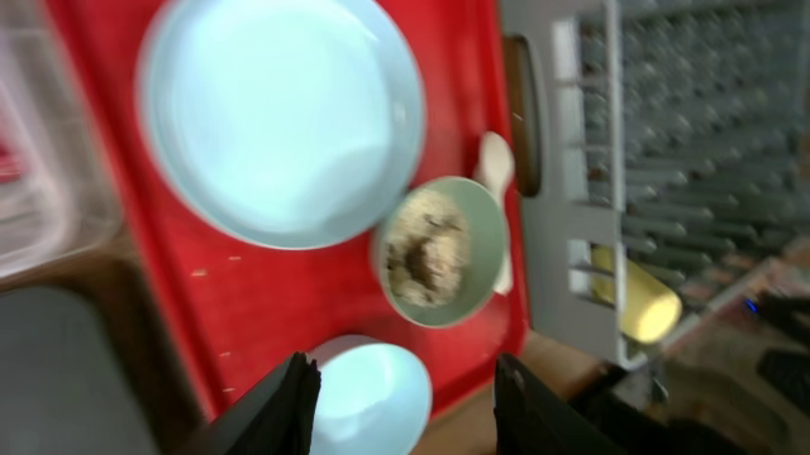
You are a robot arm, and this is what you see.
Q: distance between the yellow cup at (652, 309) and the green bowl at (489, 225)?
Approx. 17.4cm
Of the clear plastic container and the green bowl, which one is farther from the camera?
The green bowl
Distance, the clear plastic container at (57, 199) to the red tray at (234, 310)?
Approx. 12.3cm
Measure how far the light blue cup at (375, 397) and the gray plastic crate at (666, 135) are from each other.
Approx. 44.6cm
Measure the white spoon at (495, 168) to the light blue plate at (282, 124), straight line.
Approx. 18.6cm
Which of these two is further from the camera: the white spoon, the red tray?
The white spoon
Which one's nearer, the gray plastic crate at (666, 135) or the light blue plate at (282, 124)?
The light blue plate
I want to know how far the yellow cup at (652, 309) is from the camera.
Approx. 37.4cm
